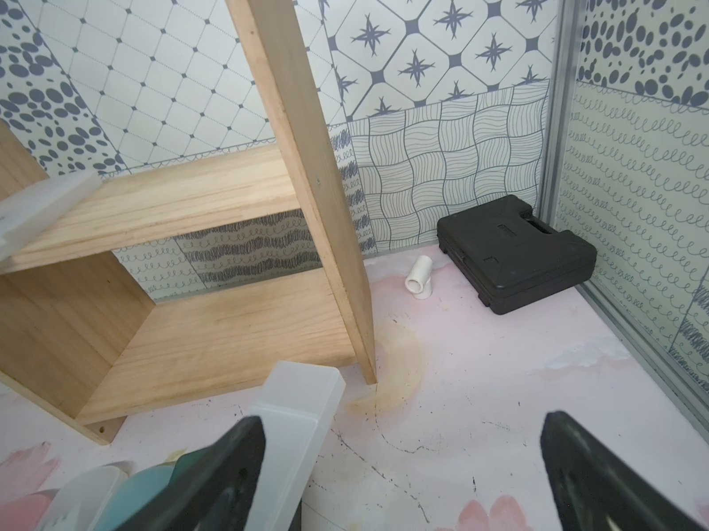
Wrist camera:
If the centre marker had to be moved to sit on the black case near [520, 260], should the marker go right or left?
Answer: right
Right or left: which direction should I push the black case near [520, 260] to close its gap with the photo's centre line?
Answer: left
